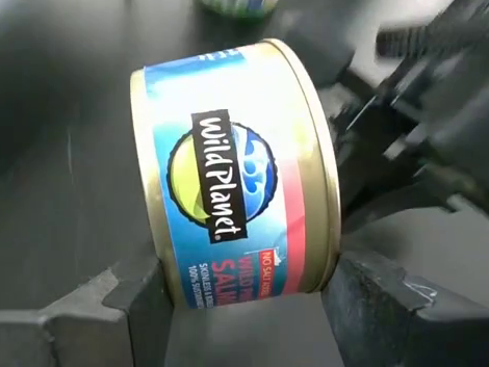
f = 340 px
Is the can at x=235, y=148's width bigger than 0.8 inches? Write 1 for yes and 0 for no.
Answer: 1
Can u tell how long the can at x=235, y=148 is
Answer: Around 2.8 inches
